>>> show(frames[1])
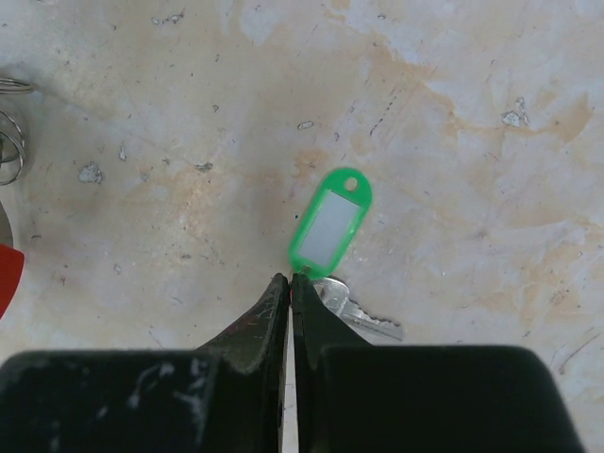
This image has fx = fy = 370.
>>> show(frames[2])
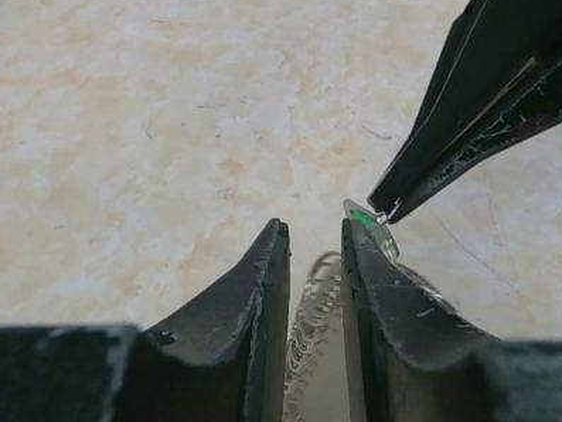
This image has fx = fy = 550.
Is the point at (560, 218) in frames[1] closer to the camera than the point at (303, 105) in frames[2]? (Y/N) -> Y
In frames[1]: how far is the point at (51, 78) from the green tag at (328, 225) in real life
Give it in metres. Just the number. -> 0.117
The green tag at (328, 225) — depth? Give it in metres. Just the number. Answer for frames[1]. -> 0.154
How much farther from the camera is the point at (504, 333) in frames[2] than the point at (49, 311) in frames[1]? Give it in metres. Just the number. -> 0.155
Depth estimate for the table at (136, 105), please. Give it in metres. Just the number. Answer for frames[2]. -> 0.477
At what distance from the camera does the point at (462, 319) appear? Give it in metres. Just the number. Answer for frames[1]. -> 0.170
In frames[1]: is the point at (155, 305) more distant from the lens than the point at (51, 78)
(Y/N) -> Y
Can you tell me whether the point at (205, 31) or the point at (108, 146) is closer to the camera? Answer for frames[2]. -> point at (108, 146)
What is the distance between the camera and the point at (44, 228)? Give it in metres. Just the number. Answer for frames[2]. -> 0.398
